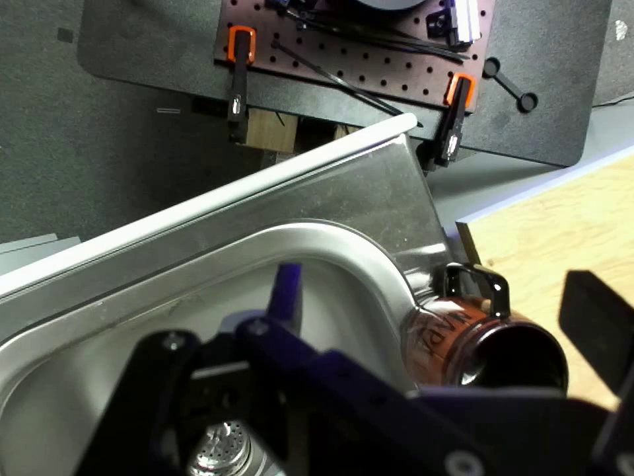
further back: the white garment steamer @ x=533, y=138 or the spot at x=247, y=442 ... no white garment steamer in this image
